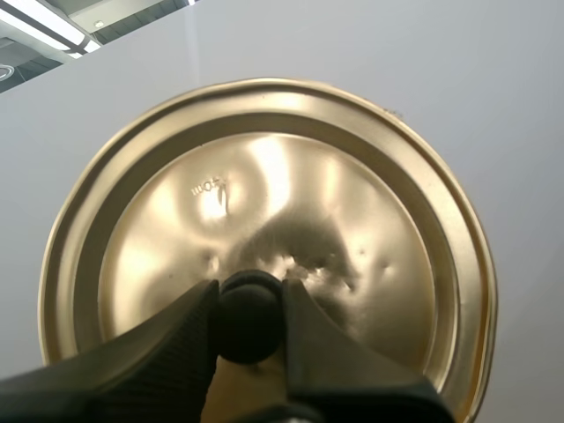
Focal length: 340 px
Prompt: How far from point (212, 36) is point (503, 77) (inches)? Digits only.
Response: 13.9

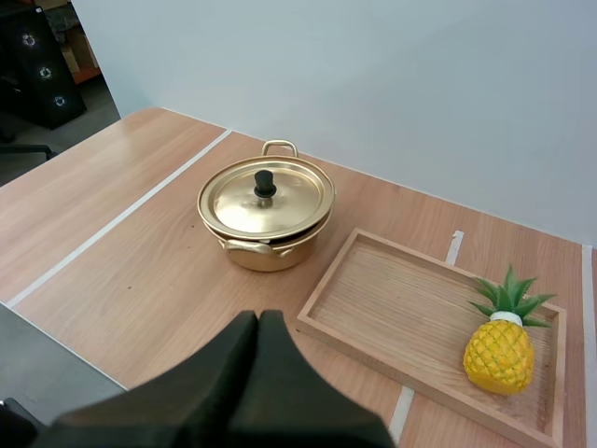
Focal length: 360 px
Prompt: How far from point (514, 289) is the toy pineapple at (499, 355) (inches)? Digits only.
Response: 3.2

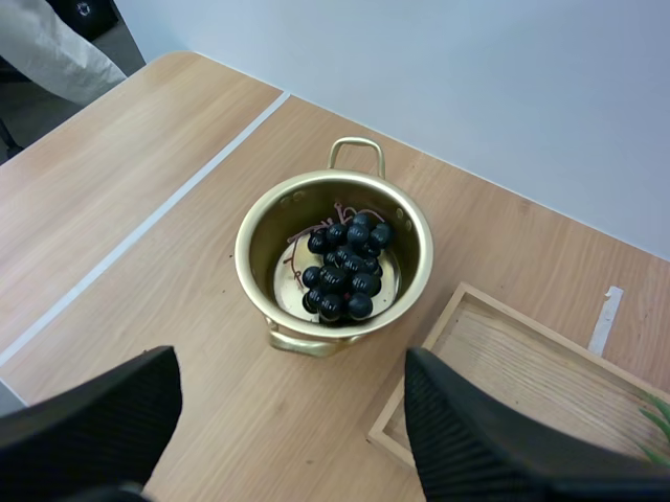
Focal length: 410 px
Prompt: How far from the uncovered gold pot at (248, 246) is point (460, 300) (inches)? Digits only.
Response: 7.6

